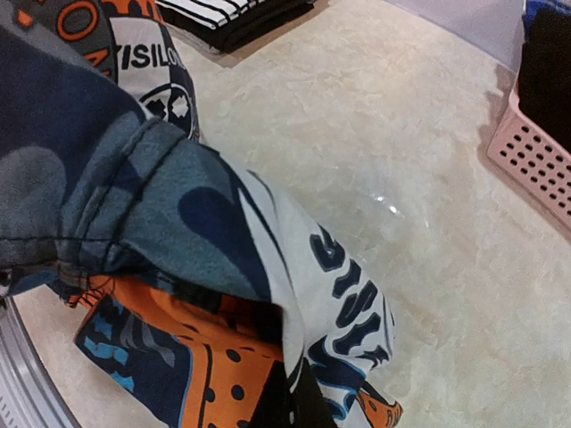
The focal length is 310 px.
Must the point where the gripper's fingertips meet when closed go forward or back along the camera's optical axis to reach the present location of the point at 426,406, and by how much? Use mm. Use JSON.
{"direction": "forward", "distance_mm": 111}

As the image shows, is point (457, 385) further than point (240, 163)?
No

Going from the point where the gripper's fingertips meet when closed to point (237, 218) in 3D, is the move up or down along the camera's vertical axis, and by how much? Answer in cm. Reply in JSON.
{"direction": "up", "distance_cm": 5.1}

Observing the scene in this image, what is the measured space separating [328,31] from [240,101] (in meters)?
0.173

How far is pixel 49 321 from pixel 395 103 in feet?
1.538

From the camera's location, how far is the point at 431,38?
360 millimetres

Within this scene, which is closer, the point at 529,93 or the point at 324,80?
the point at 529,93

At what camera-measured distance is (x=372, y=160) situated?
293 millimetres

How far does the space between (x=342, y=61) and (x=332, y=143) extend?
0.425ft

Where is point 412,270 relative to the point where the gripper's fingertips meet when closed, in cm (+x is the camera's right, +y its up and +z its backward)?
(10.9, 0.2, -15.7)

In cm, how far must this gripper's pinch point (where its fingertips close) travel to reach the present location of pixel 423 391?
19.1

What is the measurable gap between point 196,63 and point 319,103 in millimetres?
188

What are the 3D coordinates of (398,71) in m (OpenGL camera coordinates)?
(0.139, 0.177, -0.337)

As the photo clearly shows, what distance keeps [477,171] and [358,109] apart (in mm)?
148

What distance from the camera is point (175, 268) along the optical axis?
60mm

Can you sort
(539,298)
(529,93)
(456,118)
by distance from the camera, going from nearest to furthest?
(529,93)
(539,298)
(456,118)

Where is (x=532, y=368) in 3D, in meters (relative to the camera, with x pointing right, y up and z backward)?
(0.235, -0.150, -0.199)

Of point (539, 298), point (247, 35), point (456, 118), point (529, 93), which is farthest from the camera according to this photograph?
point (247, 35)

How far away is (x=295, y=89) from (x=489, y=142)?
0.771 ft

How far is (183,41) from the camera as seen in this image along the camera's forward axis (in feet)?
1.310

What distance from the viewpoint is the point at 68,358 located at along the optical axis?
241 millimetres

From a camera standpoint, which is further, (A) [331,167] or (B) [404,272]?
(A) [331,167]

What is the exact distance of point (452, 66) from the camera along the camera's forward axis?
33.7 centimetres

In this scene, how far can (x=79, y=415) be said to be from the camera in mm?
217

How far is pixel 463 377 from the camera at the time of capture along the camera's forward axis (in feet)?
0.685

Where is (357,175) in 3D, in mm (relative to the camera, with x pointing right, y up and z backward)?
(68, 36, -288)

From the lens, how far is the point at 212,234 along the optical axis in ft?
0.197
